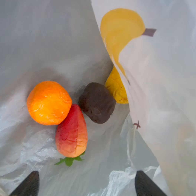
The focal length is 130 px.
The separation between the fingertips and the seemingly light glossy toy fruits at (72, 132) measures 9.1 cm.
